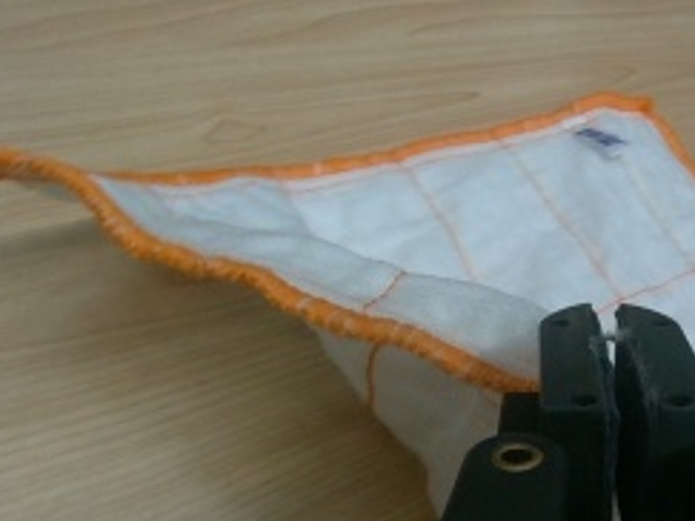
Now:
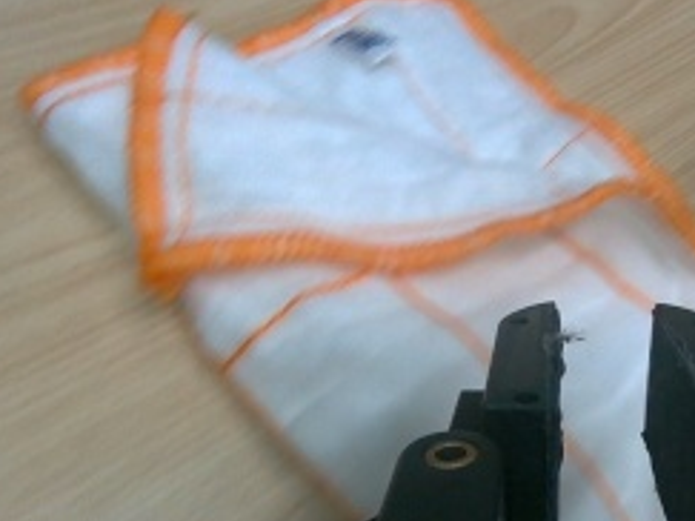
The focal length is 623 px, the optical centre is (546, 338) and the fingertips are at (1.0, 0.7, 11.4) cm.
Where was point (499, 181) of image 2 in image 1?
[693, 259]
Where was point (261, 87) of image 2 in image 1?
[531, 158]
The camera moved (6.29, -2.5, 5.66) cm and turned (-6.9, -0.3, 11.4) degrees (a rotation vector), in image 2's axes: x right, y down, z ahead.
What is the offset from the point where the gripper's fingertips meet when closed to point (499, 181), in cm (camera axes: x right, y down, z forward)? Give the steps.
Same point in image 1: (693, 259)
Lens distortion: small
Corrected for the turn = (693, 259) rotated by (6.9, 0.3, -11.4) degrees = (674, 153)
Shift in x = 674 - 499 = 175 px
Pixels from centre = 674 - 546 = 128 px
Depth = (focal length · move right - pixels from centre · move ahead) / shift = (623 · 6.29 - 128 · 5.66) / 175 = (3918.67 - 724.48) / 175 = 3194.19 / 175 = 18.3 cm
Right of the camera = (x - centre x) · depth / focal length = (499 - 546) · 18.3 / 623 = -1.4 cm
Down from the camera = (y - centre y) · depth / focal length = (181 - 338) · 18.3 / 623 = -4.6 cm
From the fingertips = (right, down, depth) - fingertips = (-1.4, -4.6, 18.3) - (1.0, 0.7, 11.4) = (-2.4, -5.3, 6.9) cm
If I closed now, would that point be between the fingertips? no
